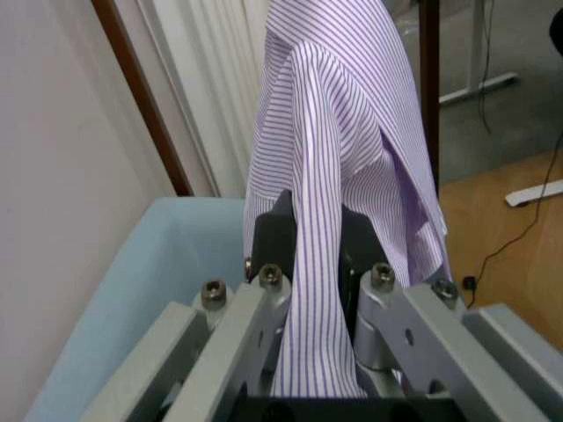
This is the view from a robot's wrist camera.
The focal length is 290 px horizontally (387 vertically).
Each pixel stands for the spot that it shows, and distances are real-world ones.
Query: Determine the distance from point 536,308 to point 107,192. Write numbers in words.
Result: One hundred thirty-seven centimetres.
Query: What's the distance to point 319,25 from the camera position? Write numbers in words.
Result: Fourteen centimetres.
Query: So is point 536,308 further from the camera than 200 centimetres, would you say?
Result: No.
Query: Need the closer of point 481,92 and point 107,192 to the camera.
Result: Point 107,192.
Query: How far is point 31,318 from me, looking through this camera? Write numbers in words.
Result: Forty-seven centimetres.
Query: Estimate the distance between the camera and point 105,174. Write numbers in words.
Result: Sixty-eight centimetres.
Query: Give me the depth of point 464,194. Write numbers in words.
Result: One hundred forty-two centimetres.
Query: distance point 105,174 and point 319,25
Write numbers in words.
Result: Seventy centimetres.
